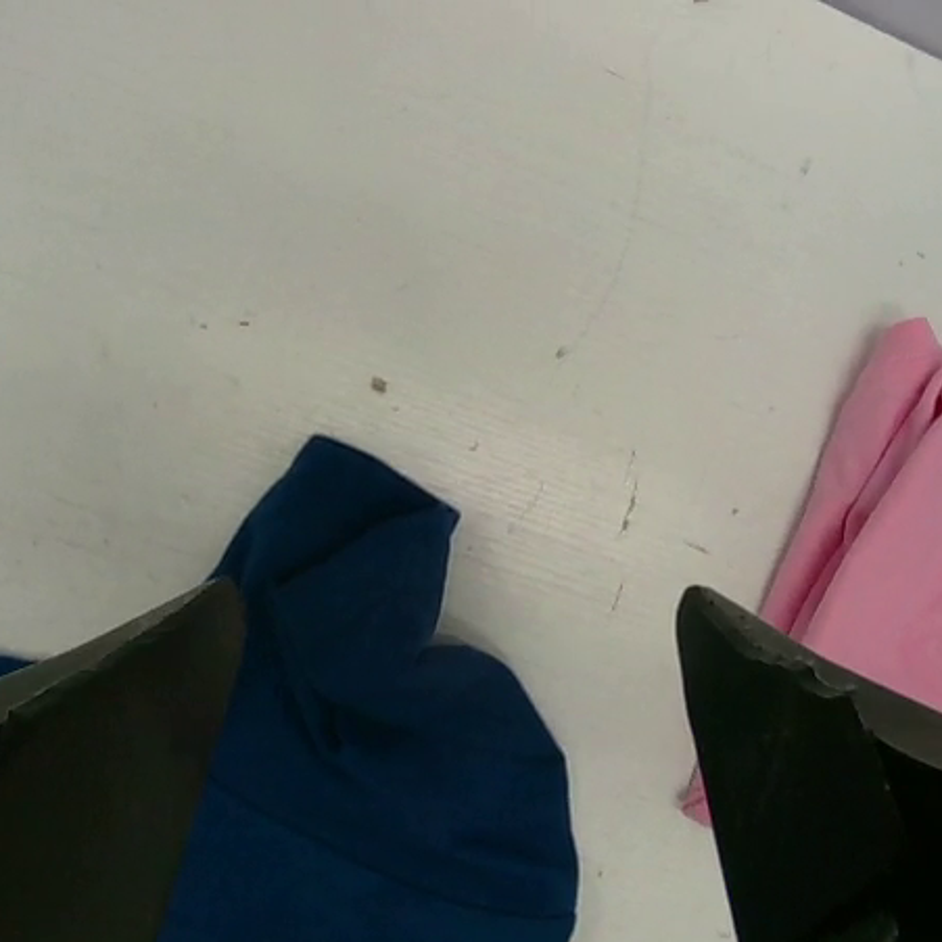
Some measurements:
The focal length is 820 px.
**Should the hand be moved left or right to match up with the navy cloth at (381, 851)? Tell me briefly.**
Relative to my fingers, the navy cloth at (381, 851) is on my left.

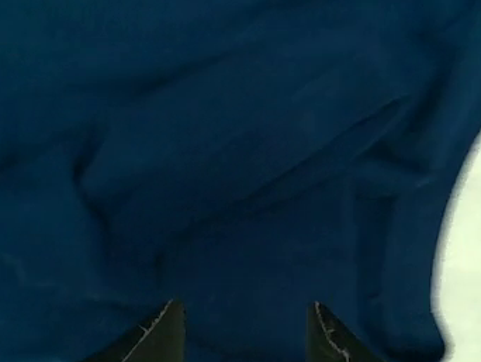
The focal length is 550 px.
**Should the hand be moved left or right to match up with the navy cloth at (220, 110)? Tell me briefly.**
Relative to my fingers, the navy cloth at (220, 110) is on my left.

